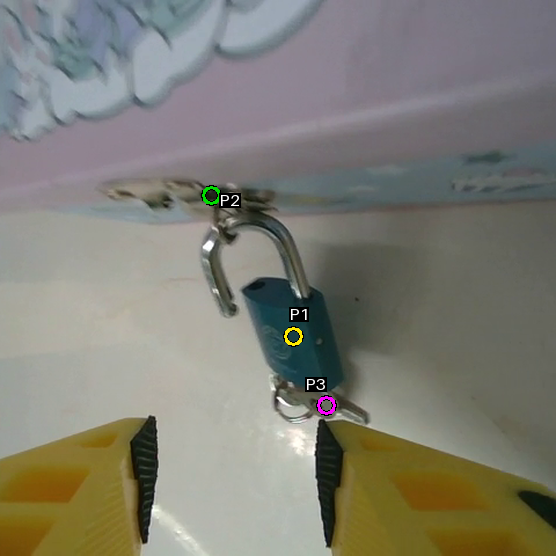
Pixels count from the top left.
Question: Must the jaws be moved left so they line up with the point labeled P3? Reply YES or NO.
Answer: NO

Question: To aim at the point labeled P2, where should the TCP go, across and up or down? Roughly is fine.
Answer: Getting the TCP in line with the point labeled P2 takes 0.01 m to the left and 0.05 m up.

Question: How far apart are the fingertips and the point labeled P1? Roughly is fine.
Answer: The straight-line distance between the gripper tips and the point labeled P1 is 0.03 m.

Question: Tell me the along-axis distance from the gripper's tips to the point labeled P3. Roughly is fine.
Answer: Counting only the direction the gripper points, the point labeled P3 is ahead of the jaw tips by 0.03 m.

